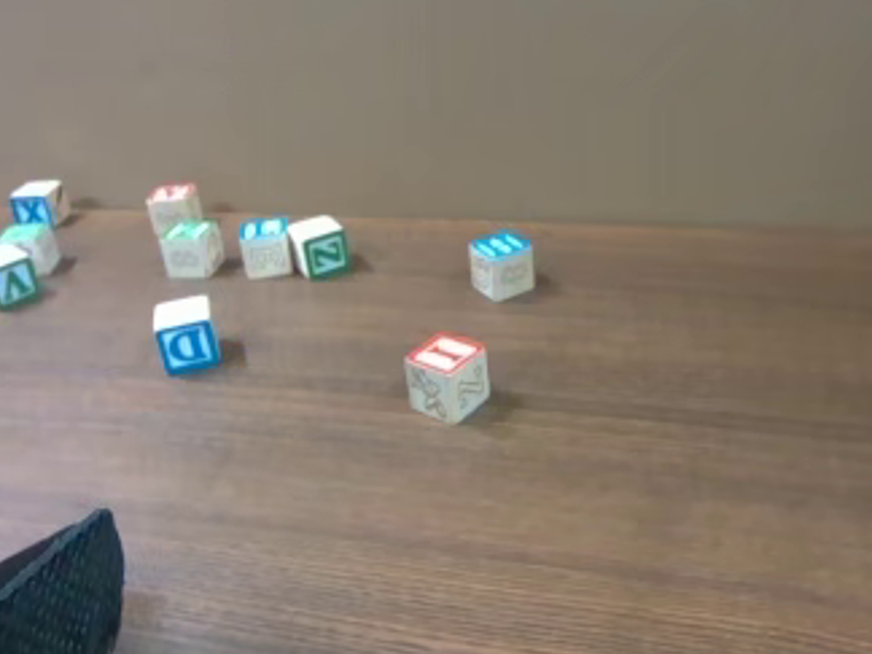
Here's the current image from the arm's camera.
If someone said the pale cube near column 448, row 361 is to the right of the blue-faced cube near column 184, row 327 in this photo, would they be wrong?
no

Which way do you tap the pale cube near column 448, row 361, left or right in this view, to close the gap between it and the blue-faced cube near column 184, row 327?
left

